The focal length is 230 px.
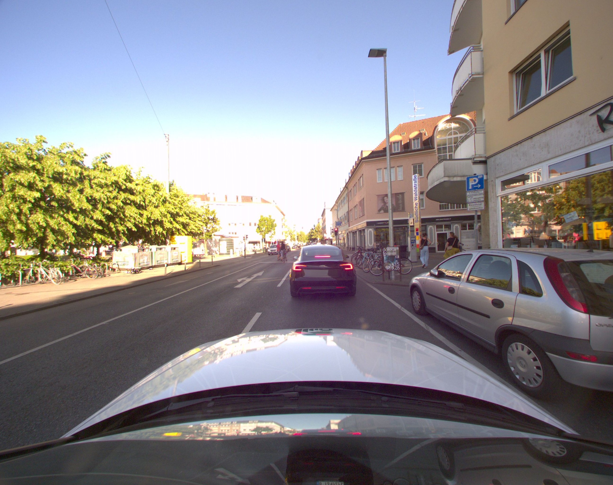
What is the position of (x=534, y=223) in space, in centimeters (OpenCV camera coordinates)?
(724, -57, 742)

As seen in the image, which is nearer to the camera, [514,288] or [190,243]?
[514,288]

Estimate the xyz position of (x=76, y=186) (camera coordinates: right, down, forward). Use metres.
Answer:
(-11.92, -2.72, 11.66)

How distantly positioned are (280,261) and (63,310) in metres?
13.3

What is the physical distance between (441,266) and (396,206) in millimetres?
23837

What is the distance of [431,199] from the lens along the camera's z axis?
12810 millimetres

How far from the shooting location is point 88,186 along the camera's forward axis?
1234 cm

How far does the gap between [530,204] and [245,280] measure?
11135 millimetres

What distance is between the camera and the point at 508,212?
8.13m

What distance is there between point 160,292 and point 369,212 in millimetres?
23297

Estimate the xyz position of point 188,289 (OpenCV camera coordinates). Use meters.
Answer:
(-4.39, 1.70, 8.24)

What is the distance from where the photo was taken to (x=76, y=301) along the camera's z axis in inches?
296

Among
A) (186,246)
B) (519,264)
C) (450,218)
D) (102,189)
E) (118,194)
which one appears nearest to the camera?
(519,264)

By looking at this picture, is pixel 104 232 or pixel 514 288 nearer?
pixel 514 288

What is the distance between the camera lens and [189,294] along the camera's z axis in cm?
727

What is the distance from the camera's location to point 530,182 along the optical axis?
6934 mm

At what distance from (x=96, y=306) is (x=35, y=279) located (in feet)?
23.8

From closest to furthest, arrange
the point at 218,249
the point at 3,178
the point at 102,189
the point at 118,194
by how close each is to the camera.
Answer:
the point at 3,178 → the point at 102,189 → the point at 118,194 → the point at 218,249

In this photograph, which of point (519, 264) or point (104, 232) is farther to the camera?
point (104, 232)

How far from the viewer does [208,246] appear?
40.9 meters

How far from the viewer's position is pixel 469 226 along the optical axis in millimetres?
23746

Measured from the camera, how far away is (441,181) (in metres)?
8.86

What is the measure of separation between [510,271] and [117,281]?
47.3 feet
